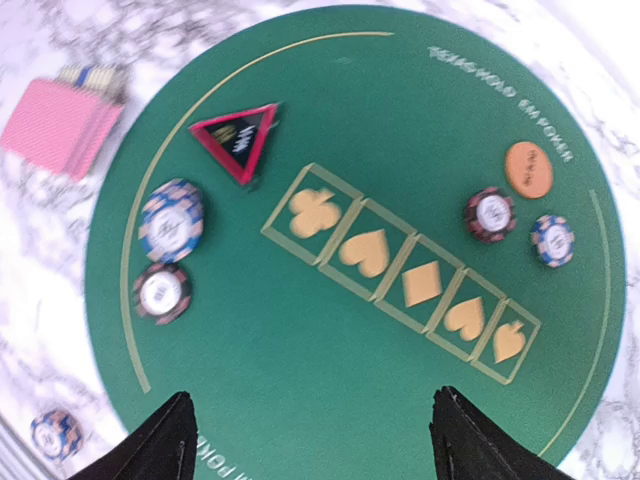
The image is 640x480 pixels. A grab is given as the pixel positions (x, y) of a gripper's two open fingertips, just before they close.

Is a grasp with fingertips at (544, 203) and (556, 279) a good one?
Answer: Yes

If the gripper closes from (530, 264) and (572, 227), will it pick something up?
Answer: Yes

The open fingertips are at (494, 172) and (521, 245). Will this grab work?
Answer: No

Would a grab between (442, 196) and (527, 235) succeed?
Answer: Yes

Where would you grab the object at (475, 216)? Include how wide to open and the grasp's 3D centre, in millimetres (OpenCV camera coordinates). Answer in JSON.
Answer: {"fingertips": [[475, 177], [499, 254]], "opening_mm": 61, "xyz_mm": [134, -17, 239]}

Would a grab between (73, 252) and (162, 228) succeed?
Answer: No

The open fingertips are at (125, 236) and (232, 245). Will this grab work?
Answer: Yes

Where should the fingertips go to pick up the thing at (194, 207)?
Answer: [[135, 221], [222, 217]]

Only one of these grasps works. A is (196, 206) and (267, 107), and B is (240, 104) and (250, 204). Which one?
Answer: B

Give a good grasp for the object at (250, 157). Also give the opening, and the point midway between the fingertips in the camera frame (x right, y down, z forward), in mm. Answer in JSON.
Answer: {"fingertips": [[229, 106], [247, 205]], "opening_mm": 77, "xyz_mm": [-52, -59, 233]}

